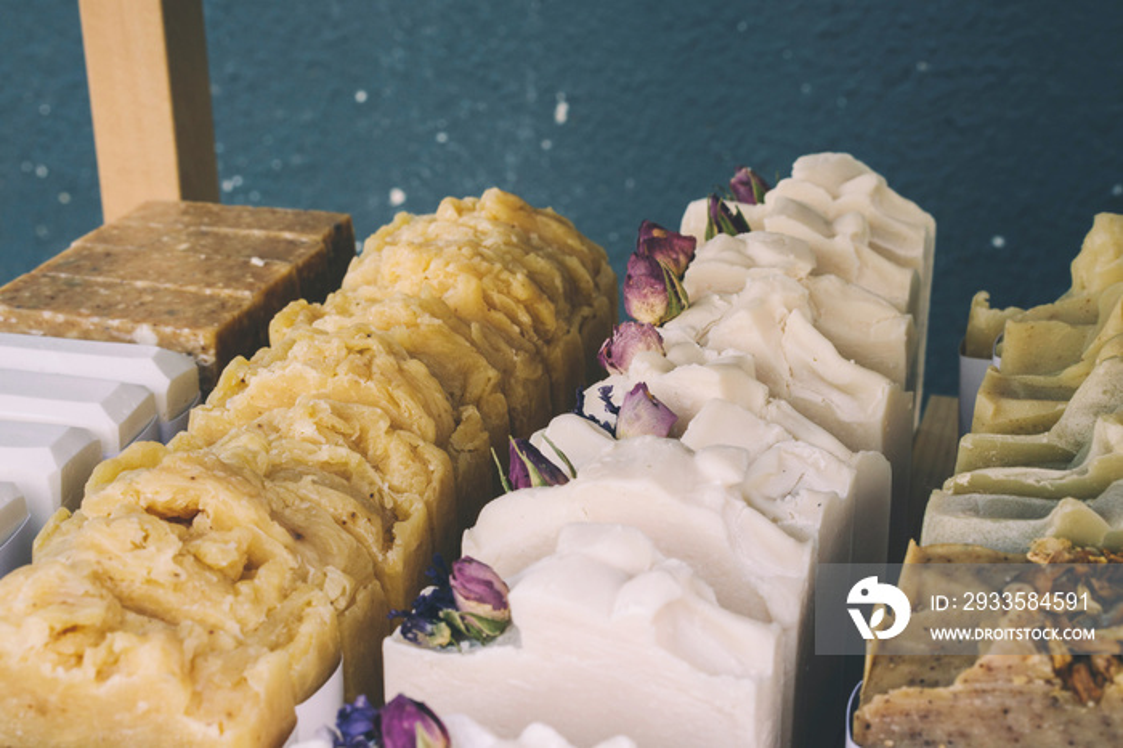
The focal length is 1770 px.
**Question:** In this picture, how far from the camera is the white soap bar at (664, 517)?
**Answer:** 35.8 cm.

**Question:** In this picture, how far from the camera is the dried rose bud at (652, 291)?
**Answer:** 45.6 cm.

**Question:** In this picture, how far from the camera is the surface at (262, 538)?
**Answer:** 36.9 cm.

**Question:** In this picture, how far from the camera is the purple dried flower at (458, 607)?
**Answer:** 34.6 cm.

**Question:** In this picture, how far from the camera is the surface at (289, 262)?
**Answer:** 57.2 cm.

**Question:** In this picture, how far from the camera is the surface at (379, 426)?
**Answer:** 41.4 cm.

